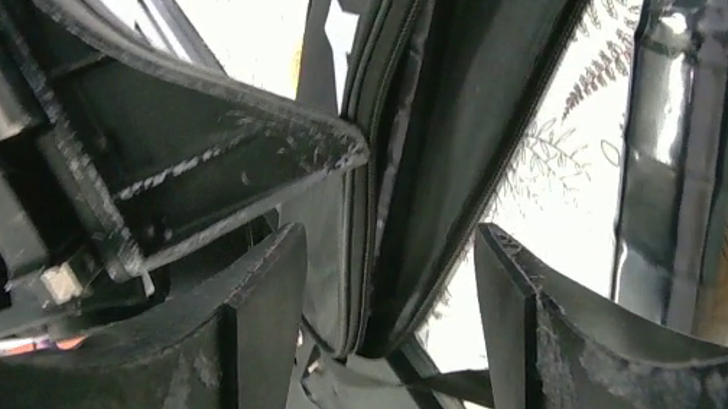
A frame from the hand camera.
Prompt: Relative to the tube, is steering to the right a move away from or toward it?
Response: toward

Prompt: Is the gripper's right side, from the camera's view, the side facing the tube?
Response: yes

